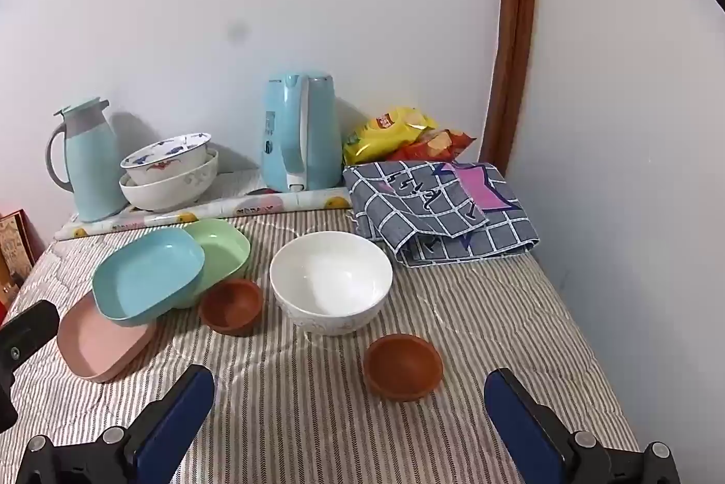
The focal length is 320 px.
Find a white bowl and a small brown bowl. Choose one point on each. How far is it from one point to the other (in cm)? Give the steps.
White bowl: at (330, 278), depth ≈ 36.0 cm
Small brown bowl: at (402, 367), depth ≈ 29.2 cm
Offset across the image ≈ 11.1 cm
Depth offset = 36.0 - 29.2 = 6.8 cm
Straight-line distance = sqrt(offset across the image^2 + depth offset^2) = sqrt(11.1^2 + 6.8^2) = 13.0 cm
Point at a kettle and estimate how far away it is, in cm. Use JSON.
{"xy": [304, 166], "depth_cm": 48.0}
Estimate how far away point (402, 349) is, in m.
0.297
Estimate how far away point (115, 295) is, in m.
0.309
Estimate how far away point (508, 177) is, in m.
0.644
